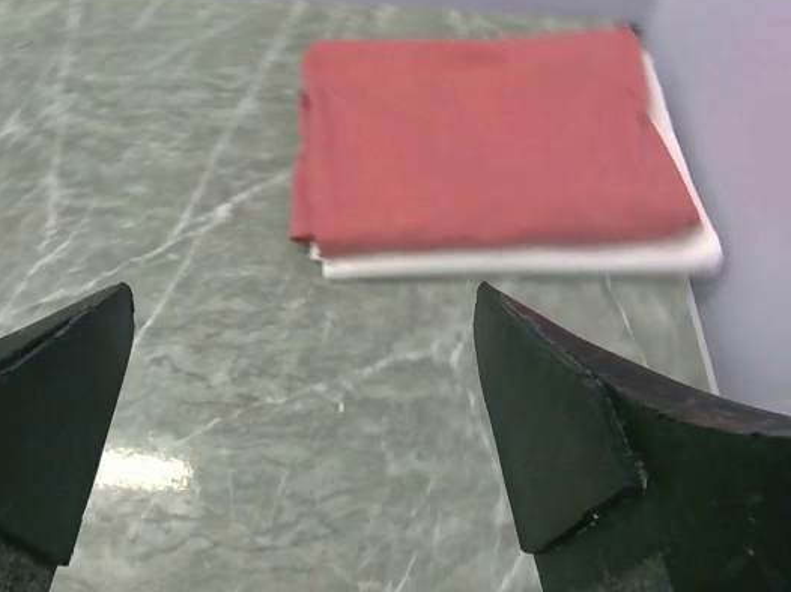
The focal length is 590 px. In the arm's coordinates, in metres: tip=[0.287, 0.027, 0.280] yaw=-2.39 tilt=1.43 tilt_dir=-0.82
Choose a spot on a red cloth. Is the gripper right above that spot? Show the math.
Red cloth: at (445, 144)
Where the gripper would land: (319, 479)
Offset right in the image ≈ 0.099 m
Offset up in the image ≈ 0.242 m
Image right, in the arm's axes = (cos(yaw), sin(yaw)) = (cos(-2.39), sin(-2.39)) = (-0.731, -0.683)
Image up, in the arm's axes = (-sin(yaw), cos(yaw)) = (0.683, -0.731)
Move = offset right * image right + offset up * image up = 0.099 * (-0.731, -0.683) + 0.242 * (0.683, -0.731) = (0.093, -0.245) m
Target = tip + move = (0.287, 0.027) + (0.093, -0.245) = (0.380, -0.218) m
Length of the move = sqrt(0.093^2 + (-0.245)^2) = 0.262 m
Lined up (within 0.02 m)? 0.262 >= 0.02, so no
